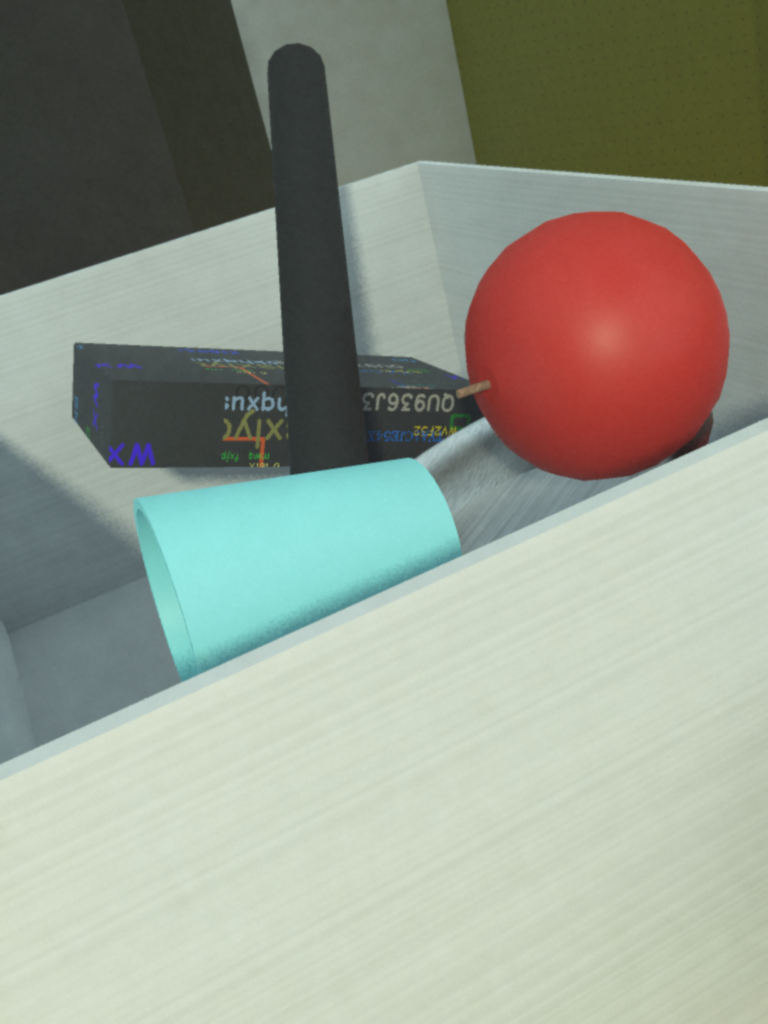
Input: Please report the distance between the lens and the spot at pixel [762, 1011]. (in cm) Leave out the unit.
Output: 25.5
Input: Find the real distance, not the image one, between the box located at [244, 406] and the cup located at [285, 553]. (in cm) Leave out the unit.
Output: 17.1
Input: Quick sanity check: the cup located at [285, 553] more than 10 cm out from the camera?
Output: Yes
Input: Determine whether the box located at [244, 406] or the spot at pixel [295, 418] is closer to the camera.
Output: spot at pixel [295, 418]
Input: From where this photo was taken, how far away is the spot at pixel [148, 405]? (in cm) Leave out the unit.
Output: 40.6
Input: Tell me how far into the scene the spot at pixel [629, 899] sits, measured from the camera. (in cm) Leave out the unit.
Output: 22.0
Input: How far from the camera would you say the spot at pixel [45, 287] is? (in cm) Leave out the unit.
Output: 50.7
